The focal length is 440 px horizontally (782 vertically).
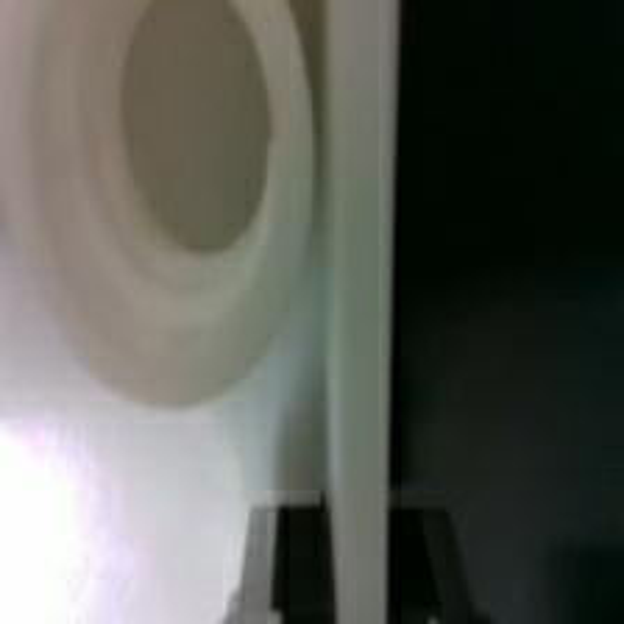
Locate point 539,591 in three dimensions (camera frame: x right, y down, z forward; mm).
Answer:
(54, 39, 107)

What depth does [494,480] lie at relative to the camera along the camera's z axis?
0.330 ft

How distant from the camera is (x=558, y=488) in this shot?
0.102m

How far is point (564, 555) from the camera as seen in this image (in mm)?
106

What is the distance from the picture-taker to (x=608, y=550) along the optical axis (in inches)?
4.17

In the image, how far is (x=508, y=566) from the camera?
105 millimetres

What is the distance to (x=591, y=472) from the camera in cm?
10.2

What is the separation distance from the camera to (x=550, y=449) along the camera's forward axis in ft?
0.328

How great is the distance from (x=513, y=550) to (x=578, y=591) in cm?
1.9

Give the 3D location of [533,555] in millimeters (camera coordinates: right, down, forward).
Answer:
(52, 33, 105)

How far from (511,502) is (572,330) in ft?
0.085

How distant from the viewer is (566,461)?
0.331 ft

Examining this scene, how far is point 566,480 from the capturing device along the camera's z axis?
10.2 cm

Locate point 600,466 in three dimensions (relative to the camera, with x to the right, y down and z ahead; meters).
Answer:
(0.065, 0.021, 0.101)
